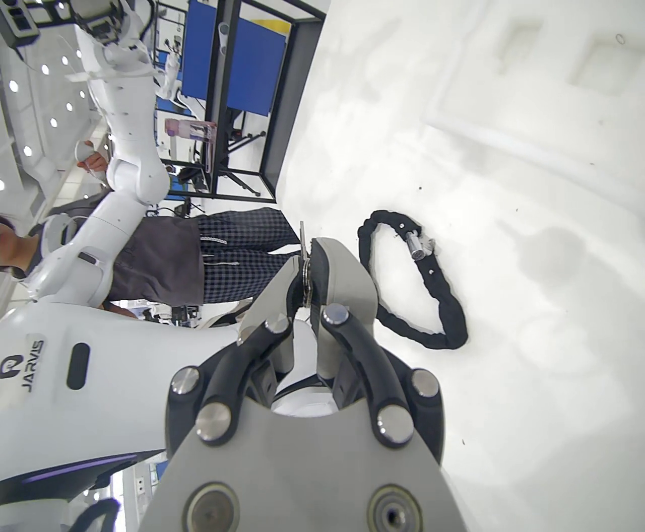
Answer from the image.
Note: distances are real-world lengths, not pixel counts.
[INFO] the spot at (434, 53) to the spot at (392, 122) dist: 10.7 centimeters.
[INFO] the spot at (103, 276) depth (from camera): 51.4 centimeters.
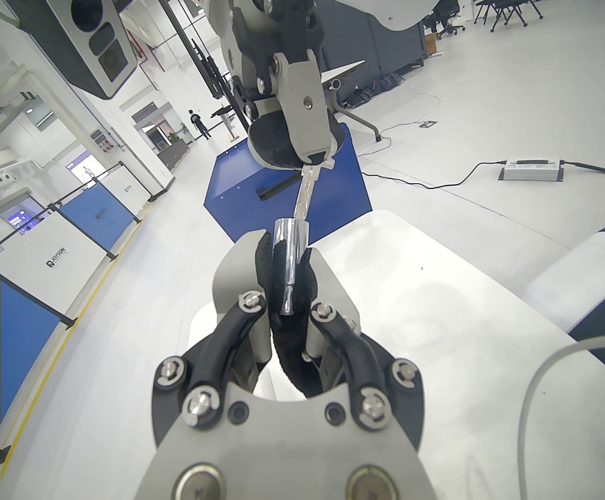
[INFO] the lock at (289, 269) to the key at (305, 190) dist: 5.7 centimeters.
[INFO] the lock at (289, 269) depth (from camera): 11.2 centimeters.
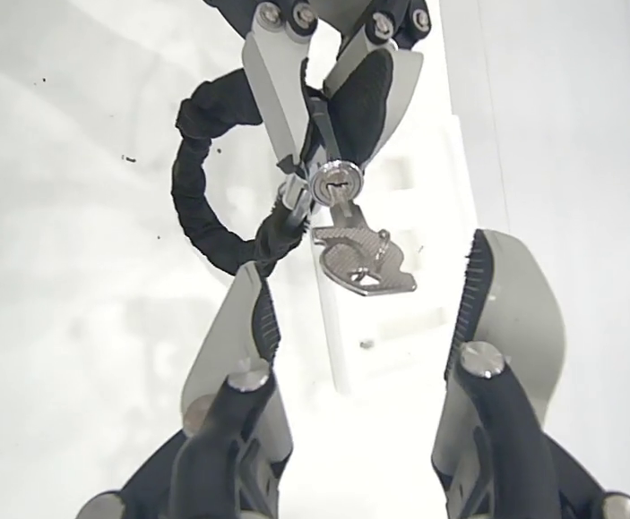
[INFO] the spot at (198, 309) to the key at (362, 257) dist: 33.7 centimeters.
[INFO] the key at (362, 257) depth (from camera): 13.6 centimeters.
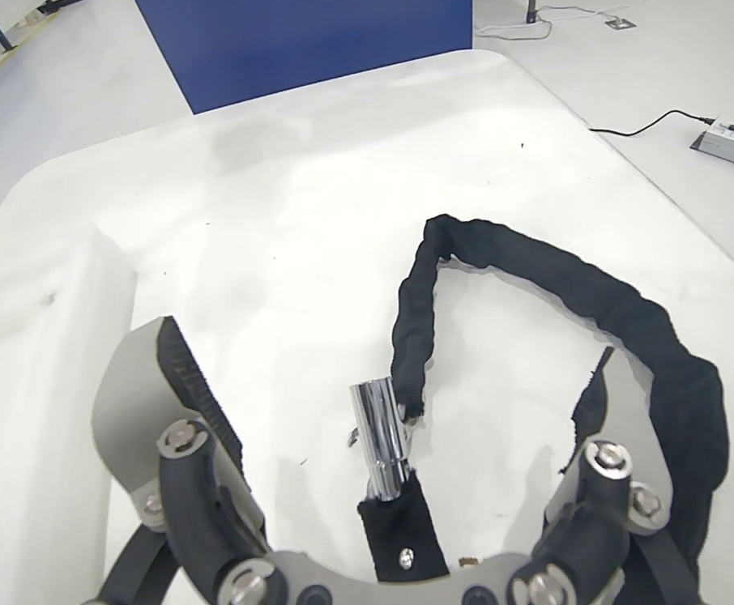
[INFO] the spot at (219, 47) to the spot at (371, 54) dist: 19.3 centimeters.
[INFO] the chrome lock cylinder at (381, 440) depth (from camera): 15.8 centimeters.
